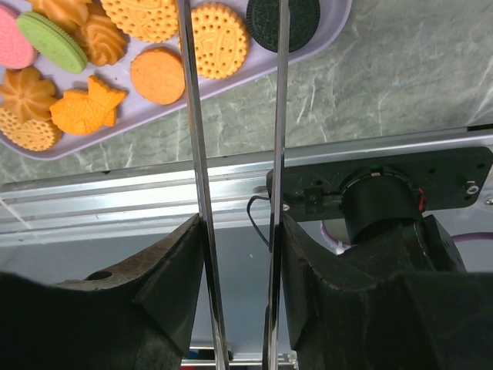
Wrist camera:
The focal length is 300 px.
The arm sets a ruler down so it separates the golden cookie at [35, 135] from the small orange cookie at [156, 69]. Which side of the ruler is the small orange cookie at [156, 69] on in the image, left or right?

right

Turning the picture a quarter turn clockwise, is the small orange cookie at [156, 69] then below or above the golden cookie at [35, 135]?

below

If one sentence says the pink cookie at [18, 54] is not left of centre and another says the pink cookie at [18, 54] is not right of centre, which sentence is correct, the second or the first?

the second

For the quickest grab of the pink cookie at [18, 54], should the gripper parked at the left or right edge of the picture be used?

left

